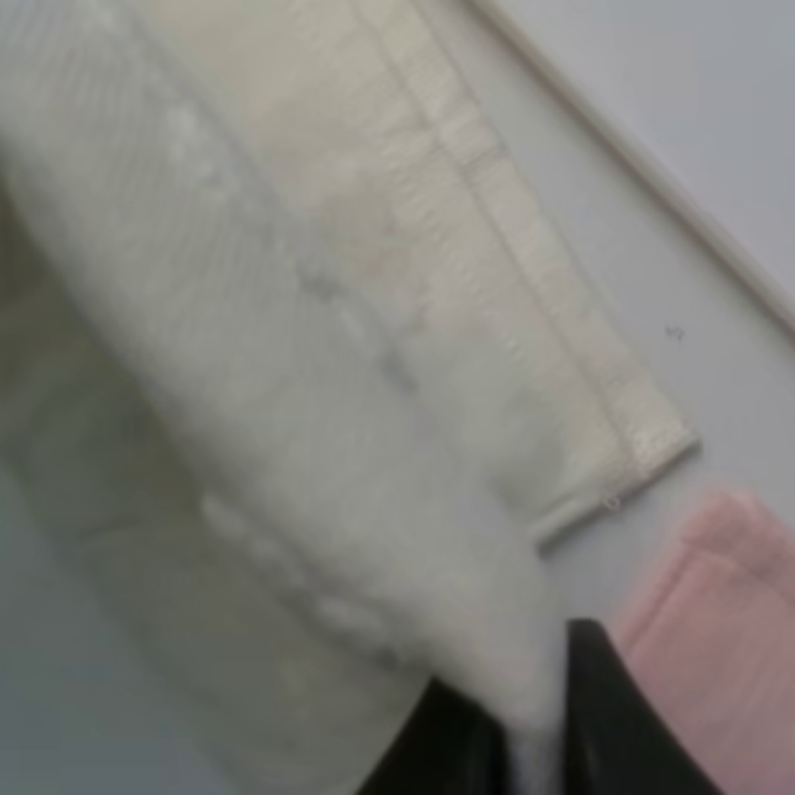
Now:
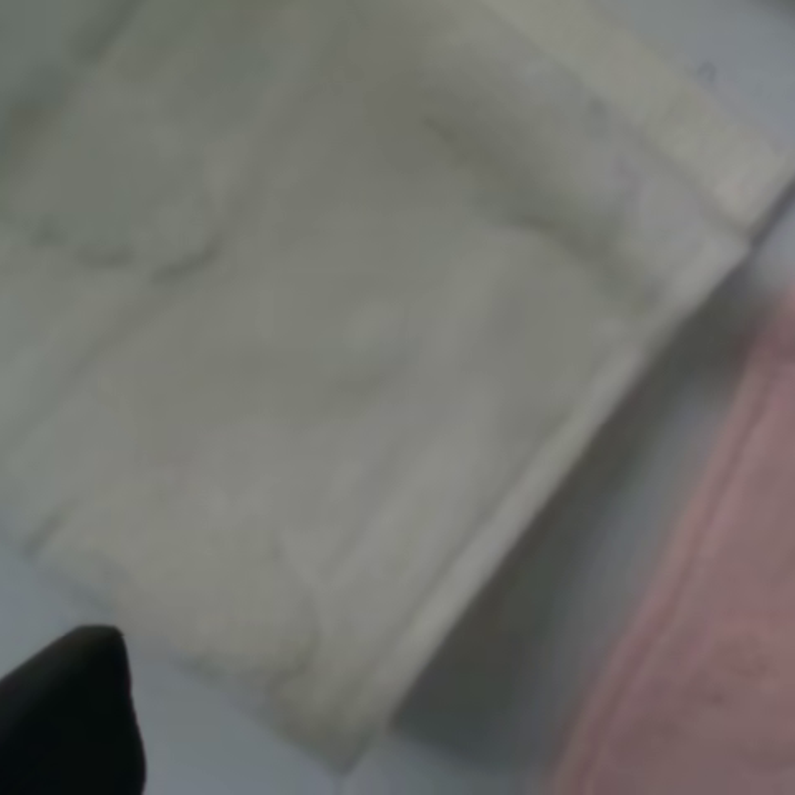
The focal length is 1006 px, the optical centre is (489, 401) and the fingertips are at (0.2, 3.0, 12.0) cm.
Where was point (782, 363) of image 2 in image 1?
[697, 547]
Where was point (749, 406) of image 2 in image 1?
[669, 575]
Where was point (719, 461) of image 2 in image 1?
[640, 606]
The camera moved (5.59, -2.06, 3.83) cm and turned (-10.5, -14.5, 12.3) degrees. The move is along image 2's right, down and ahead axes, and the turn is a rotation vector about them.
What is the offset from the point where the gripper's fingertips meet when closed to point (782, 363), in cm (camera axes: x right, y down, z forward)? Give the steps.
In image 1: (697, 547)
Lens distortion: small
Without the rotation = (697, 547) rotated by (10.5, 14.5, -12.3) degrees = (989, 286)
Shift in x = 989 − 782 = 207 px
Pixels from centre = 989 − 489 = 500 px
Depth = (focal length × move right − pixels from centre × move ahead) ÷ shift = (1006 × 5.59 − 500 × 3.83) ÷ 207 = (5623.54 − 1915) ÷ 207 = 3708.54 ÷ 207 = 17.9 cm
Right of the camera = (x − centre x) × depth ÷ focal length = (782 − 489) × 17.9 ÷ 1006 = 5.2 cm
Down from the camera = (y − centre y) × depth ÷ focal length = (363 − 401) × 17.9 ÷ 1006 = -0.7 cm
From the fingertips = (right, down, depth) − fingertips = (5.2, -0.7, 17.9) − (0.2, 3.0, 12.0) = (5.0, -3.7, 5.9) cm
Would closing now pinch that exact spot? no
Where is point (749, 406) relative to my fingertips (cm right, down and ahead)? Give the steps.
In image 1: (669, 575)
Lens distortion: small
Without the rotation = (669, 575) rotated by (10.5, 14.5, -12.3) degrees = (962, 322)
Shift in x = 962 − 749 = 213 px
Pixels from centre = 962 − 489 = 473 px
Depth = (focal length × move right − pixels from centre × move ahead) ÷ shift = (1006 × 5.59 − 473 × 3.83) ÷ 213 = (5623.54 − 1811.59) ÷ 213 = 3811.95 ÷ 213 = 17.9 cm
Right of the camera = (x − centre x) × depth ÷ focal length = (749 − 489) × 17.9 ÷ 1006 = 4.6 cm
Down from the camera = (y − centre y) × depth ÷ focal length = (406 − 401) × 17.9 ÷ 1006 = 0.1 cm
From the fingertips = (right, down, depth) − fingertips = (4.6, 0.1, 17.9) − (0.2, 3.0, 12.0) = (4.4, -2.9, 5.9) cm
Would closing now pinch that exact spot? no
